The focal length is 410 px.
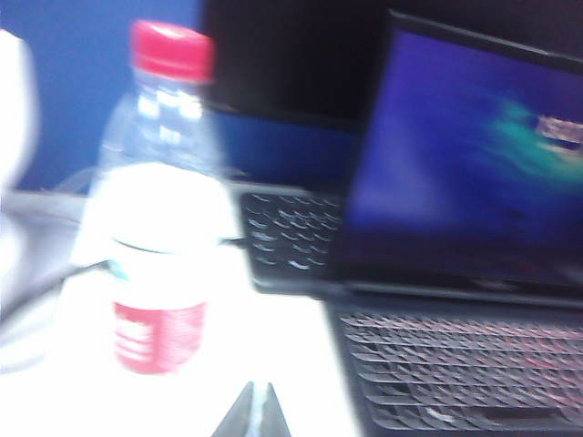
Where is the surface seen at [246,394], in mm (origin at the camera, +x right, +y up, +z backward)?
(-11, -38, -89)

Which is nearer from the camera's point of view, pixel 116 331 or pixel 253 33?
pixel 116 331

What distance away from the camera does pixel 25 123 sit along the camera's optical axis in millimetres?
344

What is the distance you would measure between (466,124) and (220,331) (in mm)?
262

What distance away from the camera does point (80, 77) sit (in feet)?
1.57

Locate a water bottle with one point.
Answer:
(159,227)

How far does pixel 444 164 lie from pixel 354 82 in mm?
145

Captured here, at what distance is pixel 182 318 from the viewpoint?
23.6 centimetres

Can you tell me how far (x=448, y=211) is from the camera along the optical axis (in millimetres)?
373

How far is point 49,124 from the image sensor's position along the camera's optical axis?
503mm

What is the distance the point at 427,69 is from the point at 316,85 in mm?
144

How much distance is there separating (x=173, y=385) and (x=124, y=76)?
0.38 m

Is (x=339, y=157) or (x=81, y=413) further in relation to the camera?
(x=339, y=157)

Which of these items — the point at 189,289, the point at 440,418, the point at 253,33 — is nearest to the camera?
the point at 189,289

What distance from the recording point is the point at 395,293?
0.40 meters

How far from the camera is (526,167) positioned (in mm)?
365

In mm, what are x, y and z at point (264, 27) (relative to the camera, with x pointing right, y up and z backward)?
(-32, 179, -388)

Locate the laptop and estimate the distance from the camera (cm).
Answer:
[455, 365], 34.1 cm

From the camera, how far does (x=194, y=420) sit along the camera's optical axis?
0.880 ft
